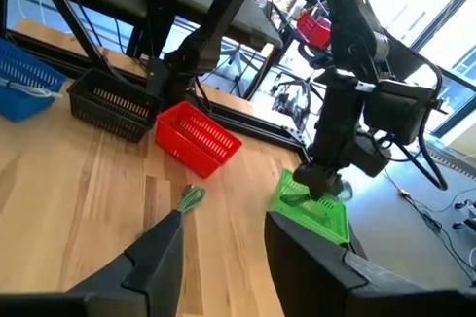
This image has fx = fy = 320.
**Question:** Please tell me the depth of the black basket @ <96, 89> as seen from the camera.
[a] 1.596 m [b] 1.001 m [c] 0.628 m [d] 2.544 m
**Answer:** [c] 0.628 m

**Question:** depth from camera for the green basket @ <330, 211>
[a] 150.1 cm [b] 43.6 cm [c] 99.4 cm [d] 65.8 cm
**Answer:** [d] 65.8 cm

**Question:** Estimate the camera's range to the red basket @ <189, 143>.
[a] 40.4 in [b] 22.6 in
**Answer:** [b] 22.6 in

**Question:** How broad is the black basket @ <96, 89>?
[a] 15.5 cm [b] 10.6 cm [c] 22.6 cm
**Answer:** [a] 15.5 cm

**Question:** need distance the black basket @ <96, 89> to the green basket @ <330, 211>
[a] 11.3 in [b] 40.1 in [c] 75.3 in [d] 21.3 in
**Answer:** [d] 21.3 in

